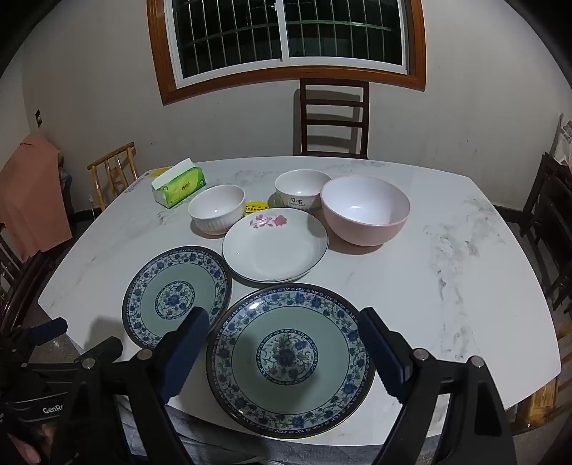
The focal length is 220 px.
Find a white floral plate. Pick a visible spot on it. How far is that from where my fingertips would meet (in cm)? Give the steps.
Where the fingertips would meet: pixel (284, 307), depth ≈ 12.9 cm
White floral plate: pixel (275, 244), depth ≈ 38.6 cm
Ahead = object depth - fingertip depth = 38.6 - 12.9 = 25.7 cm
Right of the fingertips ≈ -1.4 cm
Down from the fingertips ≈ -4.2 cm
Total distance = sqrt(ahead^2 + right^2 + down^2) = sqrt(25.7^2 + (-1.4)^2 + (-4.2)^2) = 26.1 cm
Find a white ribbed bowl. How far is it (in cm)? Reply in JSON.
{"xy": [217, 207], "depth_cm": 44.7}
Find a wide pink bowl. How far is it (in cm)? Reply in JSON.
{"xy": [366, 210], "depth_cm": 39.9}
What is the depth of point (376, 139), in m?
1.054
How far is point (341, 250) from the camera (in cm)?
36.0
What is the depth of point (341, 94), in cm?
91.8
